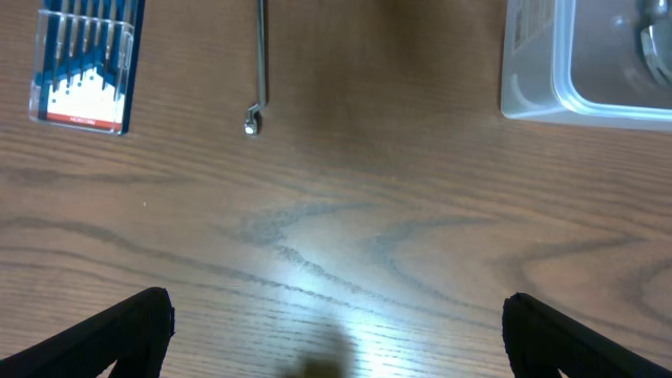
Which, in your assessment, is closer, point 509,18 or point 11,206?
point 509,18

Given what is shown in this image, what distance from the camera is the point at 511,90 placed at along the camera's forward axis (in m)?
0.25

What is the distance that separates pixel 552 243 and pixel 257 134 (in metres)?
0.25

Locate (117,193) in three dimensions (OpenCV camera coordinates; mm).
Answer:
(-183, 3, 279)

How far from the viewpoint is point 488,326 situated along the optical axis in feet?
0.90

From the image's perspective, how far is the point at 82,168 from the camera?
0.915 ft

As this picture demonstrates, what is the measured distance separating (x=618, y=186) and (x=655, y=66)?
0.10 m

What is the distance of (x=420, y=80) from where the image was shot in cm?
26.8

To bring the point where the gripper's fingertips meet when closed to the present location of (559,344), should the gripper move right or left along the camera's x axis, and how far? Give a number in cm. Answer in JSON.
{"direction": "right", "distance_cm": 4.8}

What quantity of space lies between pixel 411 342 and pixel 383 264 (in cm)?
6.9

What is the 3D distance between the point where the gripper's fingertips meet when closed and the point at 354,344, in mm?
207

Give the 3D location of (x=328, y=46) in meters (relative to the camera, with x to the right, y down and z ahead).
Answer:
(-0.009, -0.113, 0.269)

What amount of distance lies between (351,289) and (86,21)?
0.30 metres

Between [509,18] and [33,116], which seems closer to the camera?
[509,18]

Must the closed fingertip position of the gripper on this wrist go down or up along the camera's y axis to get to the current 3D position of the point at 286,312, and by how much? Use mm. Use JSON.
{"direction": "down", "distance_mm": 67}

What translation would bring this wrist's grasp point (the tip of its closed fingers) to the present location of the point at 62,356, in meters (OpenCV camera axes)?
(-0.048, -0.004, -0.035)

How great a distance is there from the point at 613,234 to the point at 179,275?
1.161ft

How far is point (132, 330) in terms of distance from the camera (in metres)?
0.08

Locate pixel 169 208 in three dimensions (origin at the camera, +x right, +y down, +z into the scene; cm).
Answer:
(-13.9, 1.5, 27.8)

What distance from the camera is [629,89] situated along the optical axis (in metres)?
0.26

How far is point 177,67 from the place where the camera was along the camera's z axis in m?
0.27

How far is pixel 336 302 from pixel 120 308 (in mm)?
217

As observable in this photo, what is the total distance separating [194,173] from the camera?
0.28 m

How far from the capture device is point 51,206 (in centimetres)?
28.1
